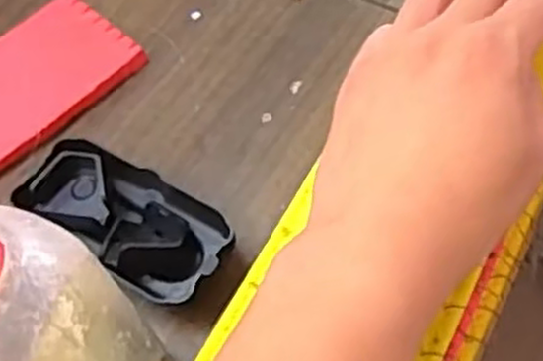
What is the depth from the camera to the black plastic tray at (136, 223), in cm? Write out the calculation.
Edges: (44, 162), (213, 274)
True size parallel to the image plane: about 10.1 cm
Size in pixels = sqrt((213 - 44)^2 + (274 - 162)^2) = 203 px
Focal length: about 760 px
Depth = focal length * true size / size in pixels = 760 * 10.1 / 203 = 37.8 cm
